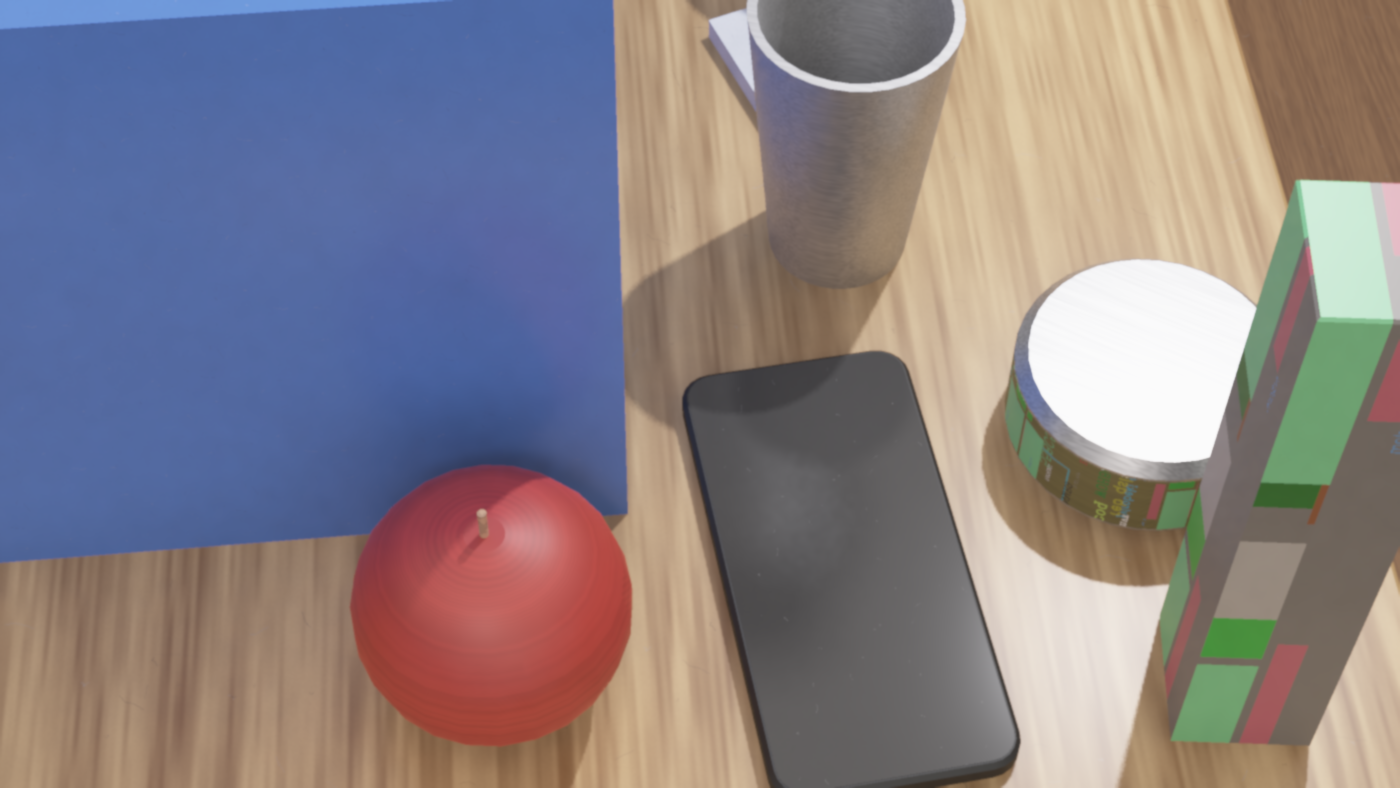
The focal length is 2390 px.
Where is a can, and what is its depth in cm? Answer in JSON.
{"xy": [1125, 387], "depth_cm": 71.9}
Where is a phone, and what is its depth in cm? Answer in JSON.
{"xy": [846, 578], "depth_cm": 71.0}
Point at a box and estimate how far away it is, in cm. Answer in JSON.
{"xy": [1295, 482], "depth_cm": 58.1}
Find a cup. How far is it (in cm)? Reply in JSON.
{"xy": [845, 133], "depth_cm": 71.4}
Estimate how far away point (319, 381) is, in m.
0.664
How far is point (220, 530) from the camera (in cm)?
71.8
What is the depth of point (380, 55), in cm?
56.5
